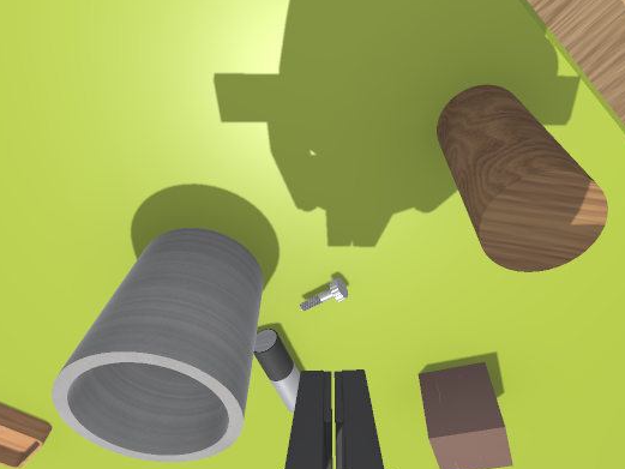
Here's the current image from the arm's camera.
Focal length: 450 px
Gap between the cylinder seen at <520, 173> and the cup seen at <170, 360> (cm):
8.7
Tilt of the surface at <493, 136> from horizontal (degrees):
90
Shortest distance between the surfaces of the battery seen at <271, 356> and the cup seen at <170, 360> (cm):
1.2
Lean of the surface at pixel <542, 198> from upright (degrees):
90
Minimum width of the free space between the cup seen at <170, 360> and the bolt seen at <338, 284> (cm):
1.8
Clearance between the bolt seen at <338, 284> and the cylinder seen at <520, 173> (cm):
7.2
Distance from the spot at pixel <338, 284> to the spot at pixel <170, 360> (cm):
8.2
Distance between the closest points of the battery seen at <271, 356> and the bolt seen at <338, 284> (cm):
2.1
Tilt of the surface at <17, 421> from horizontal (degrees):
90
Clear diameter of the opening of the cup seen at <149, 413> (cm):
5.2
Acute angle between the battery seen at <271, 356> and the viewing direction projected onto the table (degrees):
23
